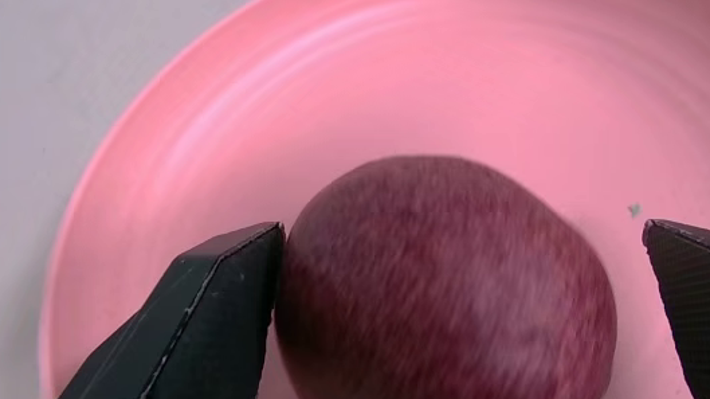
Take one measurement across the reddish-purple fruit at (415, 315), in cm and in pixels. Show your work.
True size: about 5.6 cm
Opposite edges: (285, 257), (600, 398)
Size in pixels = sqrt((600 - 285)^2 + (398 - 257)^2) = 345 px
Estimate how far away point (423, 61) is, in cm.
17.3
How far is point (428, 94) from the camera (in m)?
0.165
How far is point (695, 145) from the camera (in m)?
0.137
